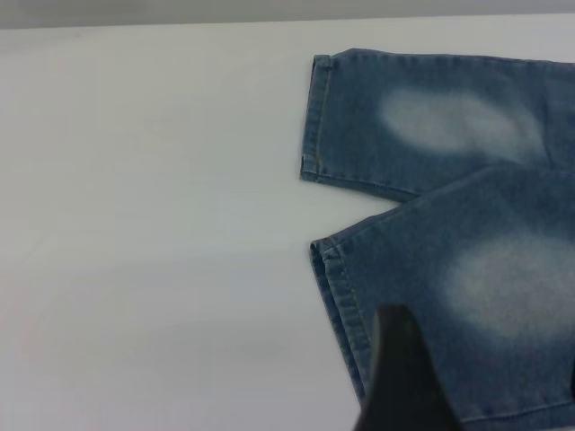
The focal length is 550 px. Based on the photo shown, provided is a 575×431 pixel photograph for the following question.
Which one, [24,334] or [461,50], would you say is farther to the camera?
[461,50]

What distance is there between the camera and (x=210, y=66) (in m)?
0.646

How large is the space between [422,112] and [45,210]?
0.398 m

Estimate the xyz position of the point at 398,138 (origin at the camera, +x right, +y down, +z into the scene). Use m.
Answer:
(0.110, -0.088, 0.579)

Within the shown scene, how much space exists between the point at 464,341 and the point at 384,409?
38.9cm

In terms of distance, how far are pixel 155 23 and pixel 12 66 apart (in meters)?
0.187

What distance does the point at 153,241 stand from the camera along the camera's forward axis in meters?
0.504

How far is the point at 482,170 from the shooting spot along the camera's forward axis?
0.545 m

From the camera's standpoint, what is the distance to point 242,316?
46.4 cm

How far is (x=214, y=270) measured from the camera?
1.603 ft

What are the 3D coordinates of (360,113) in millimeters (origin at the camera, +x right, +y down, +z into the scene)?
(73, -118, 601)

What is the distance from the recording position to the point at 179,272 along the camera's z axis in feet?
1.596

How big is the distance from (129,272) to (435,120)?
0.352 m

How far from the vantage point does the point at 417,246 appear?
496 millimetres

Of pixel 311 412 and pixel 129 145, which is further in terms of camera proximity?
pixel 129 145

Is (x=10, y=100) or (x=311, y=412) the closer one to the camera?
(x=311, y=412)

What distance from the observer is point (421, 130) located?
1.924 ft

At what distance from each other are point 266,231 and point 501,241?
21.4 cm

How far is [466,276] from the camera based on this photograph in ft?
1.570

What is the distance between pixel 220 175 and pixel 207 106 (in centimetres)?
10.1

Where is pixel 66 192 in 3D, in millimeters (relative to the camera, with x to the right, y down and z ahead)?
(-219, -28, 534)
